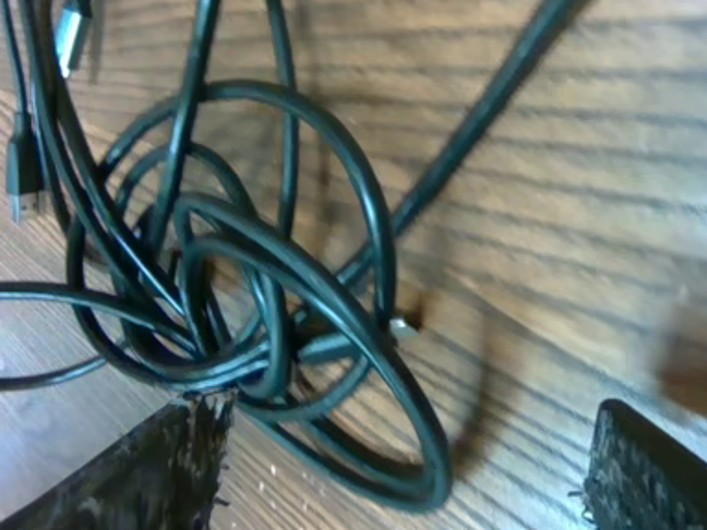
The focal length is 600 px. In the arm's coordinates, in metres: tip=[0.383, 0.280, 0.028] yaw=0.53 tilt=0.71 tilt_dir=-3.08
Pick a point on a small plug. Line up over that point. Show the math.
Small plug: pixel (23, 157)
Going straight down, the gripper lands at: (519, 360)
Error right in the picture ≈ -0.252 m
Error up in the picture ≈ 0.034 m
Picture right, in the arm's axes = (cos(yaw), sin(yaw)) = (cos(0.53), sin(0.53)) = (0.863, 0.506)
Picture up, in the arm's axes = (-sin(yaw), cos(yaw)) = (-0.506, 0.863)
Move = error right × picture right + error up × picture up = -0.252 × (0.863, 0.506) + 0.034 × (-0.506, 0.863) = (-0.235, -0.098) m
Goal = tip + move = (0.383, 0.280) + (-0.235, -0.098) = (0.148, 0.182) m
Length of the move = √((-0.235)² + (-0.098)²) = 0.255 m
Lined up already (within 0.02 m)? 0.255 ≥ 0.02, so no
